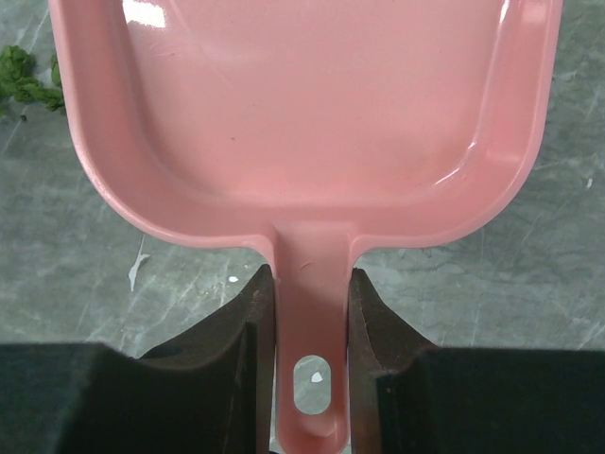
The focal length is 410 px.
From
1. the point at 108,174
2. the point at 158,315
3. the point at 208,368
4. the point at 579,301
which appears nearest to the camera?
the point at 208,368

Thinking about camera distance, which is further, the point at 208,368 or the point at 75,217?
the point at 75,217

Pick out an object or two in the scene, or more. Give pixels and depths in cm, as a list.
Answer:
- pink dustpan (302, 104): 14.0 cm

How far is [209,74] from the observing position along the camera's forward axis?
5.40 inches

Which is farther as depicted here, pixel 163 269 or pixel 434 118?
pixel 163 269

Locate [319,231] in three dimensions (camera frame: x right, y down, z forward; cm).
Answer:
(0.6, 0.1, 12.9)

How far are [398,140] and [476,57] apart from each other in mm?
37

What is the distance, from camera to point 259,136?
0.471 feet

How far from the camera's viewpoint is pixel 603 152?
0.296 m

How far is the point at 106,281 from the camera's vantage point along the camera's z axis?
36.4 cm

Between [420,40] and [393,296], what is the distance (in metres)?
0.230

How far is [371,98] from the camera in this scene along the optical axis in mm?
138

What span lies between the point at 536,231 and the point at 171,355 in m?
0.311

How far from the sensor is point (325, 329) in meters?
0.133

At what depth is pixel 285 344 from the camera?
0.134 metres

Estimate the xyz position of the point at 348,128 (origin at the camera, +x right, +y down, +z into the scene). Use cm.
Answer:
(1.6, -3.4, 14.2)

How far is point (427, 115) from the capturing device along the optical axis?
139mm
